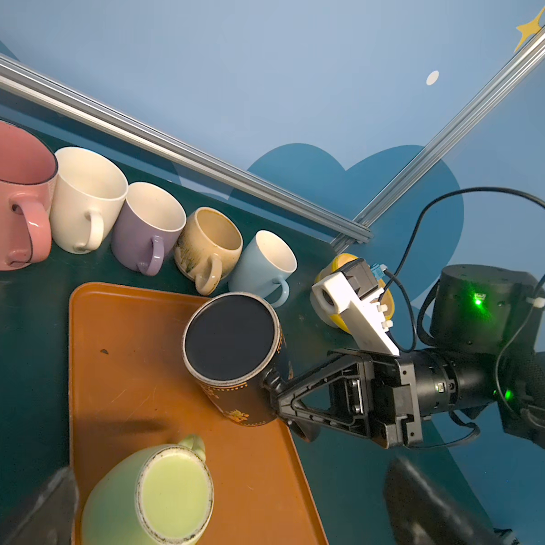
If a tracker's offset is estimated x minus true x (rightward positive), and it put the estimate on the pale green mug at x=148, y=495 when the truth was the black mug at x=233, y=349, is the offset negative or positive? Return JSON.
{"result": "negative"}
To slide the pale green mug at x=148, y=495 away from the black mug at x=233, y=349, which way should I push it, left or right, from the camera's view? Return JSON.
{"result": "left"}
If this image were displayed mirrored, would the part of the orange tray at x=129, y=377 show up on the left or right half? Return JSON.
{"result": "right"}
